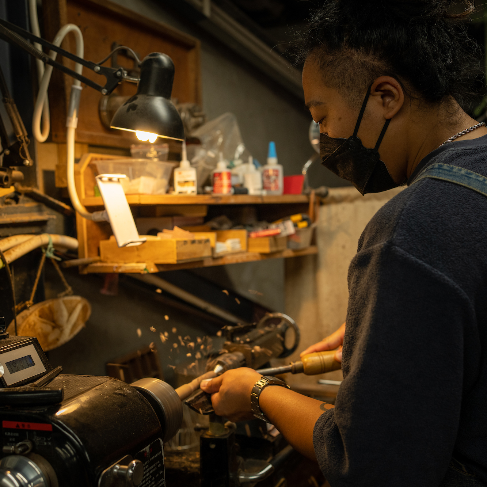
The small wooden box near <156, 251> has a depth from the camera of 145.5 cm.
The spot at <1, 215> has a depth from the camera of 135.0 cm.
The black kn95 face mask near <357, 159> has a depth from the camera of 98.7 cm.
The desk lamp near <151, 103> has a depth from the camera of 120.9 cm.
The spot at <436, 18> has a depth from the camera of 92.3 cm.
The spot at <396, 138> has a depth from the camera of 94.0 cm.
